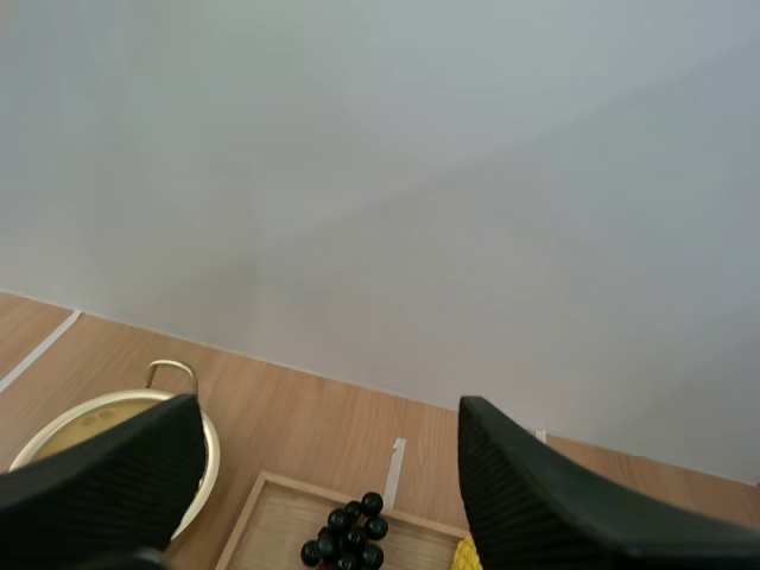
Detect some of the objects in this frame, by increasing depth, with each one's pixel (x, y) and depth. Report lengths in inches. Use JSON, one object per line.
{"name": "black grape bunch", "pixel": [350, 533], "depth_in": 15.5}
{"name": "gold pot", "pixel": [93, 417], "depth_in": 16.6}
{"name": "wooden tray", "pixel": [279, 514], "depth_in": 17.2}

